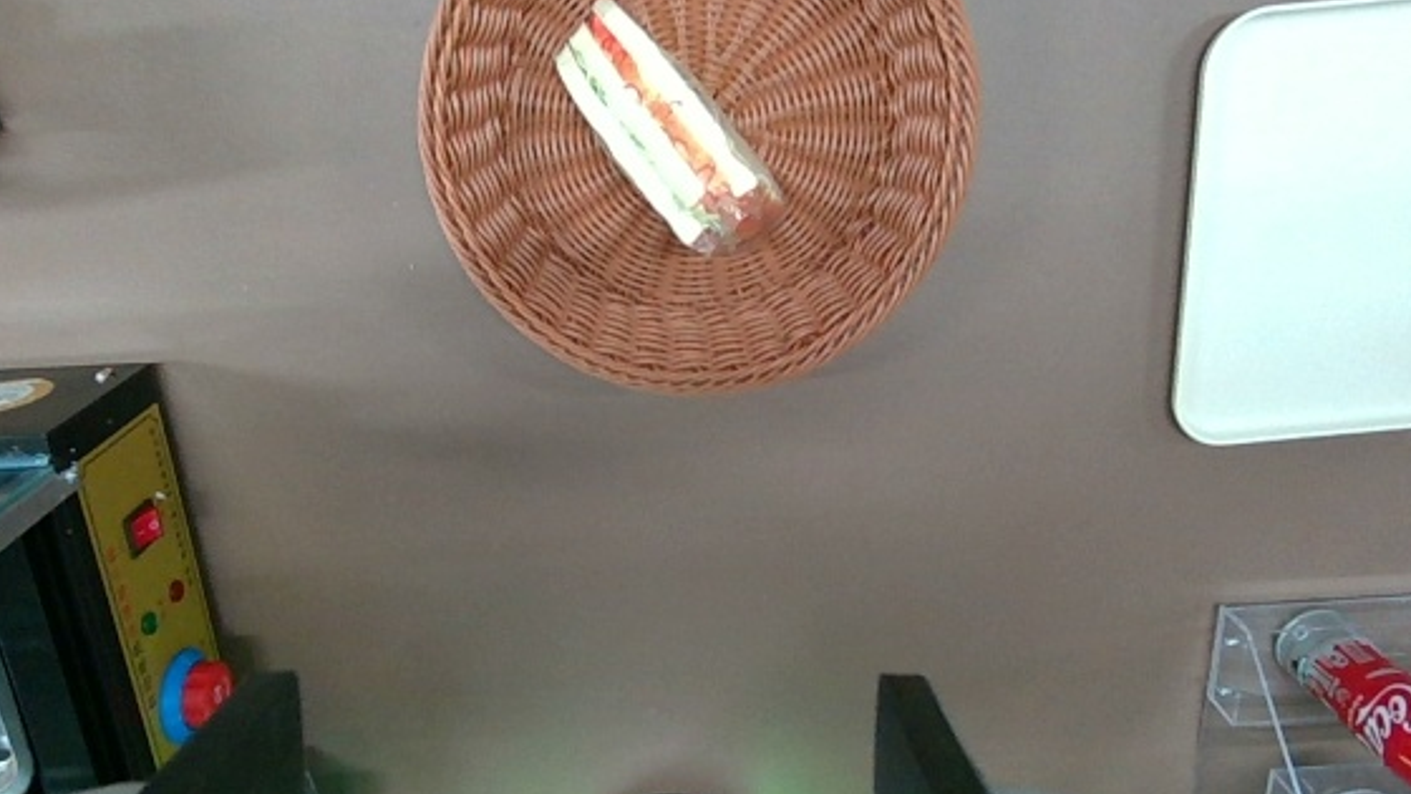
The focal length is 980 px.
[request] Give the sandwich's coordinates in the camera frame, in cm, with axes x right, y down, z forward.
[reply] -0.3, -11.9, 46.9
